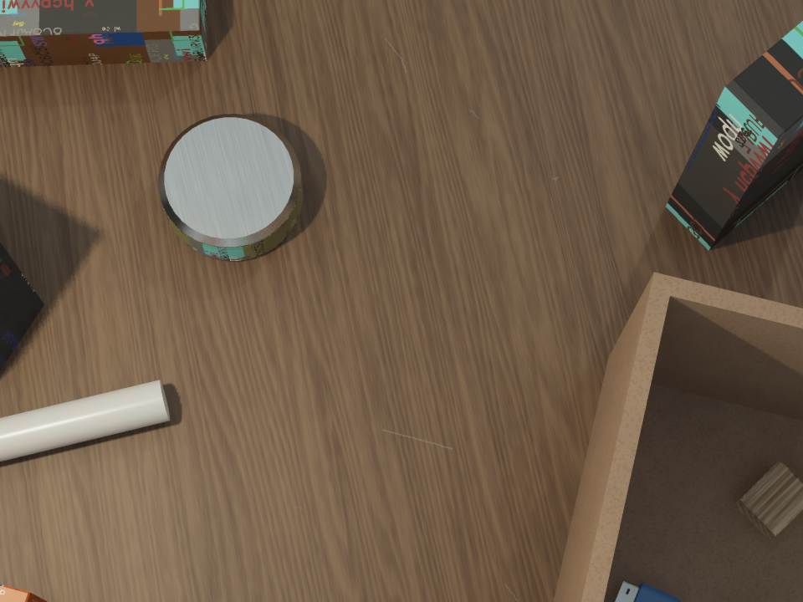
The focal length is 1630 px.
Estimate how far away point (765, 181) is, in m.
0.924
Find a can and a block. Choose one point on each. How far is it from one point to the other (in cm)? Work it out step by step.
Can: pixel (231, 186), depth ~ 96.7 cm
Block: pixel (773, 500), depth ~ 93.1 cm
Offset across the image ~ 36.2 cm
Depth offset = 96.7 - 93.1 = 3.6 cm
Distance = sqrt(offset across the image**2 + depth offset**2) = sqrt(36.2**2 + 3.6**2) = 36.4 cm
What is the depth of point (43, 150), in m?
1.009
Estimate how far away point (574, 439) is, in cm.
96.2
